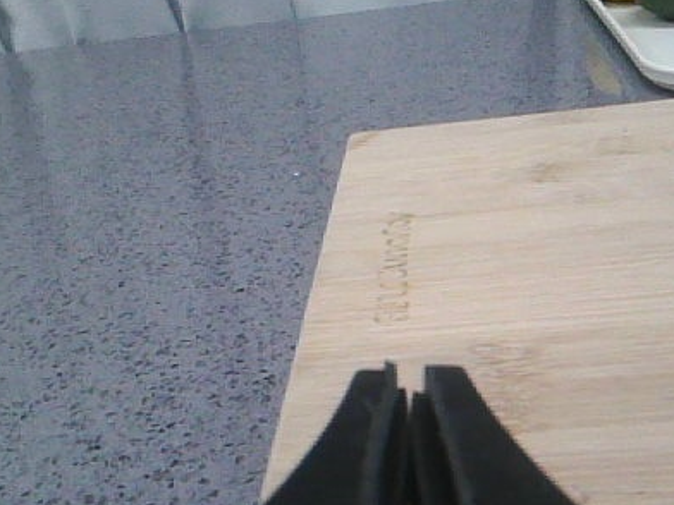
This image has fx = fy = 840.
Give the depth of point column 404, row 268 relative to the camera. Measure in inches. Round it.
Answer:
10
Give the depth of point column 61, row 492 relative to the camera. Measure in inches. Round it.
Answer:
9
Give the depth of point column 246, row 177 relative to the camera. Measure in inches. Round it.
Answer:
16
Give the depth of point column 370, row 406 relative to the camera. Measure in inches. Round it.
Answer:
4
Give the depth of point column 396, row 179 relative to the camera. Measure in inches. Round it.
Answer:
13
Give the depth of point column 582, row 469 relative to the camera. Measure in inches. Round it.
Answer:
7
